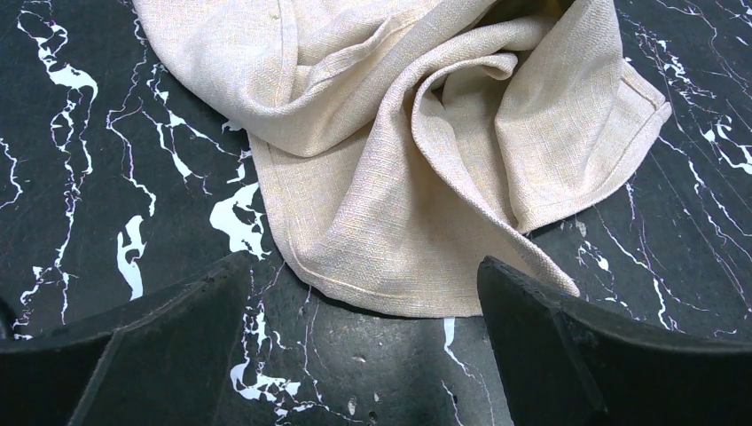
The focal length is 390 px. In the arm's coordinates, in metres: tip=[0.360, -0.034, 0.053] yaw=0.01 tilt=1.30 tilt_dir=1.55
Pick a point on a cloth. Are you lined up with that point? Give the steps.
Cloth: at (400, 161)
Going straight down, the gripper lands at: (358, 277)
Error right in the picture ≈ 0.016 m
Error up in the picture ≈ 0.046 m
Picture right, in the arm's axes = (cos(yaw), sin(yaw)) = (cos(0.01), sin(0.01)) = (1.000, 0.010)
Picture up, in the arm's axes = (-sin(yaw), cos(yaw)) = (-0.010, 1.000)
Move = error right * picture right + error up * picture up = 0.016 * (1.000, 0.010) + 0.046 * (-0.010, 1.000) = (0.016, 0.046) m
Goal = tip + move = (0.360, -0.034) + (0.016, 0.046) = (0.376, 0.012) m
Distance to move = sqrt(0.016^2 + 0.046^2) = 0.049 m
Lined up (within 0.02 m)? 0.049 >= 0.02, so no
